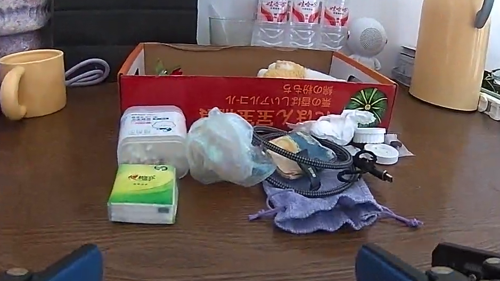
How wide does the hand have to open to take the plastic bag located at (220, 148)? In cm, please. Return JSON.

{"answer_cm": 6.1}

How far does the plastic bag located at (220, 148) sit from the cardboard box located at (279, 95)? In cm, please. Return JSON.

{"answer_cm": 15.2}

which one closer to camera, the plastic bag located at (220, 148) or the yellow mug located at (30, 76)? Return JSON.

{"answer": "plastic bag"}

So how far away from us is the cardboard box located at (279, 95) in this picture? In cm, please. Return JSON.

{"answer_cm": 44.3}

